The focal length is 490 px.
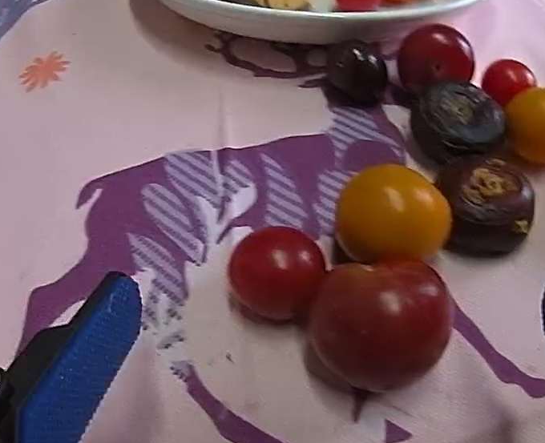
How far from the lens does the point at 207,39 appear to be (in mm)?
268

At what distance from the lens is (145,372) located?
5.99 inches

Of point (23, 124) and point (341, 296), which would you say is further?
point (23, 124)

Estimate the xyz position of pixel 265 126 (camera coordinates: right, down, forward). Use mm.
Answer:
(-3, -43, 222)

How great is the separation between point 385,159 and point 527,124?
64mm

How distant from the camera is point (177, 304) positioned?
168mm

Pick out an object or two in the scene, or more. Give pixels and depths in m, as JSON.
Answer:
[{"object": "large red tomato", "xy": [380, 320], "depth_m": 0.124}]

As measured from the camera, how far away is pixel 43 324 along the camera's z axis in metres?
0.161

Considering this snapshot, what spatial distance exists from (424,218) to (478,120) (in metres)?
0.070

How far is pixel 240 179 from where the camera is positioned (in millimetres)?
202

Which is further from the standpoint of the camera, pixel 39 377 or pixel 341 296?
pixel 341 296

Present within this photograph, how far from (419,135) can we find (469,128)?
22 mm

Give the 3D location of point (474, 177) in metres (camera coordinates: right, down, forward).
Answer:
(0.074, -0.015, 0.171)

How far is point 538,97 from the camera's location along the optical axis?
0.185m

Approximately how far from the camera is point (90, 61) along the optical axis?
0.260 metres

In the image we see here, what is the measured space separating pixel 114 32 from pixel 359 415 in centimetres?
25.3

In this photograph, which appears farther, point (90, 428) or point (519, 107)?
point (519, 107)

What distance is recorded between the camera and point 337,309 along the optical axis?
0.128 metres
